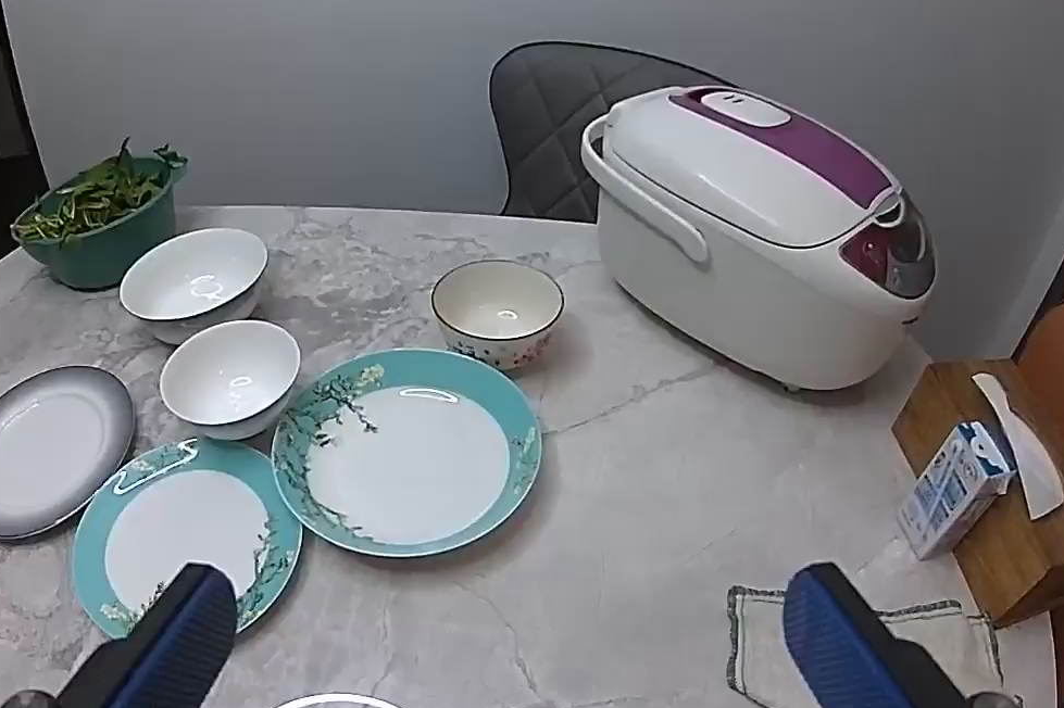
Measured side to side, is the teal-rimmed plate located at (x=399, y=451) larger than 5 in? yes
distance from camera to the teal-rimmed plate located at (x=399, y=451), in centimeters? 50.8 cm
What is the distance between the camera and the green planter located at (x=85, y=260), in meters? 0.617 m
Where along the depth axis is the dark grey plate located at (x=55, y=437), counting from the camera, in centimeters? 51.1 cm
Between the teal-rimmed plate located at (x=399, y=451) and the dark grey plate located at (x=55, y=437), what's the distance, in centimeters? 33.4 cm
